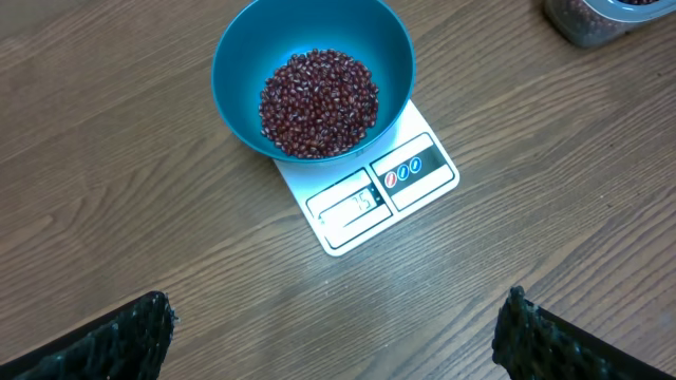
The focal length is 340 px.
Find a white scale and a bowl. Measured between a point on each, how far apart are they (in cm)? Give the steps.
White scale: at (357, 193), depth ~ 33.6 cm
Bowl: at (280, 27), depth ~ 32.7 cm
Difference across the image ~ 17.5 cm
Depth difference = 33.6 - 32.7 = 0.9 cm
Distance = sqrt(difference across the image**2 + depth difference**2) = sqrt(17.5**2 + 0.9**2) = 17.5 cm
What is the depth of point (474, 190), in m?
0.349
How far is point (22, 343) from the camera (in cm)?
33.8
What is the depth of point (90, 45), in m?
0.424
